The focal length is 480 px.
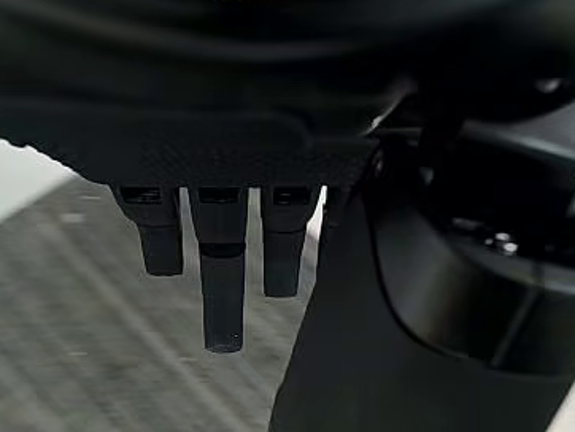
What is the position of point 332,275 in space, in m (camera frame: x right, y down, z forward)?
(0.006, 0.008, 0.068)

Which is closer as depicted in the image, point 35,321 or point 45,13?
point 45,13

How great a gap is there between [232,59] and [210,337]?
5.27 inches

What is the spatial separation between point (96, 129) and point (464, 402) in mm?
61

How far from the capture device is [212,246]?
0.467 ft

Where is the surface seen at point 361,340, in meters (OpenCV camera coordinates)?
(0.010, 0.017, 0.064)

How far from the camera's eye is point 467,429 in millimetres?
63

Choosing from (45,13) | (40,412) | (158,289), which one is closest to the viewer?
(45,13)

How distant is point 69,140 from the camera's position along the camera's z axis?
0.068 meters

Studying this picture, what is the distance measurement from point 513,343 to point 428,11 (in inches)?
1.49

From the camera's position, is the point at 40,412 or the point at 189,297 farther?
the point at 189,297

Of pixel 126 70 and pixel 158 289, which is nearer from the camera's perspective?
pixel 126 70

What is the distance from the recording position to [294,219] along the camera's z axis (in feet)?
0.425

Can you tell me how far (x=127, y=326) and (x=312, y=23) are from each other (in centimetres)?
54.6

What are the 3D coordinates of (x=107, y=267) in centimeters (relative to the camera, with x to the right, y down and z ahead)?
(-22.1, 6.3, 57.4)

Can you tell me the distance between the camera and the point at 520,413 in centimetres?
6.2

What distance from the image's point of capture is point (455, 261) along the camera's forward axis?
0.180 ft

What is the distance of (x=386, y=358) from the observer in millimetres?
62

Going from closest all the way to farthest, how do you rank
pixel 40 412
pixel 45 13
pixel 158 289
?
pixel 45 13, pixel 40 412, pixel 158 289

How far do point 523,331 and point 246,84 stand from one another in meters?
0.043

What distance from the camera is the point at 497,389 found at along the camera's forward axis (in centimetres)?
6.0

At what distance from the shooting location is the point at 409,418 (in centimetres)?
6.4
